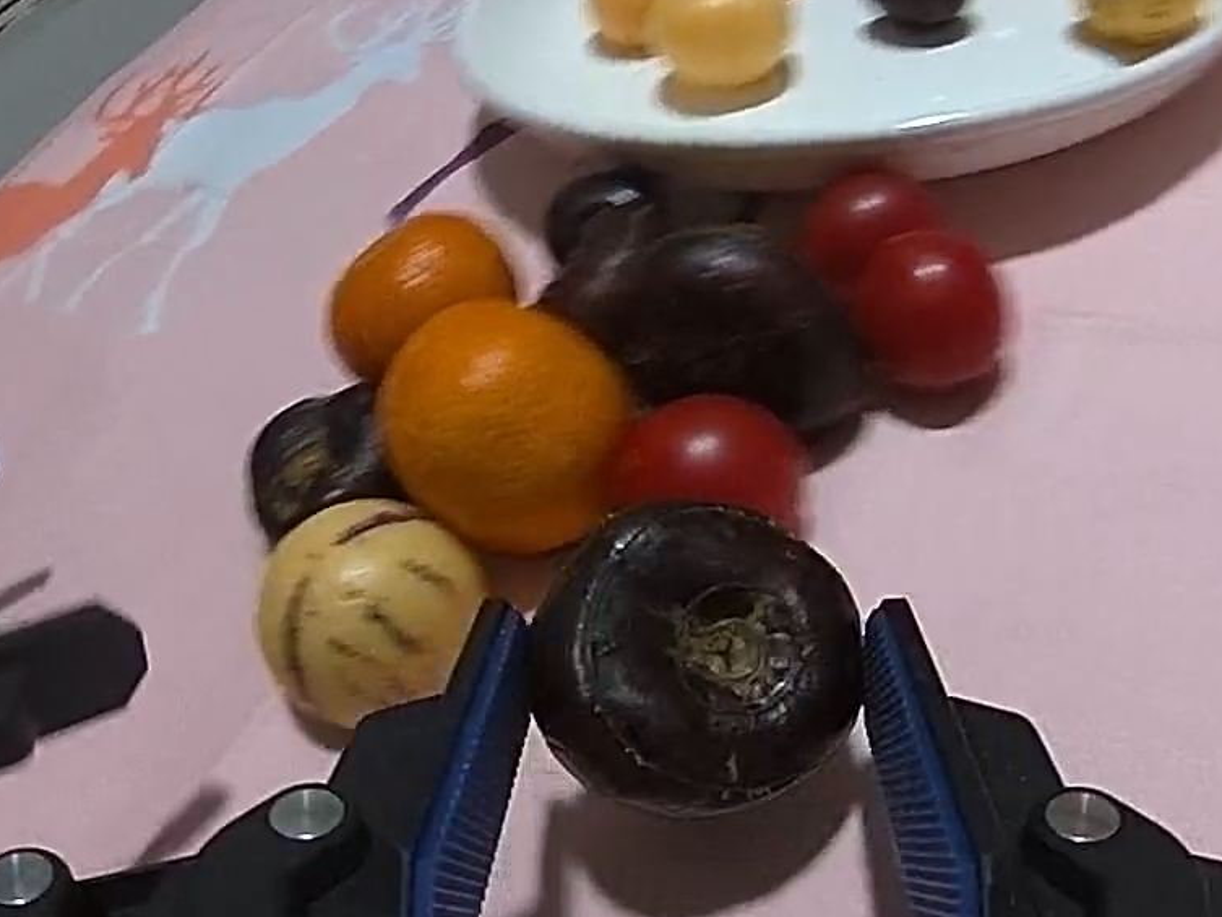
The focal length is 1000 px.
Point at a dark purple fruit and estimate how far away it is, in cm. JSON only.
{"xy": [693, 672], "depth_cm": 11.2}
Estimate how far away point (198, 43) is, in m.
0.471
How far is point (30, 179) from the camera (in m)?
0.401
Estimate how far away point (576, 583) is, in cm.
11.5
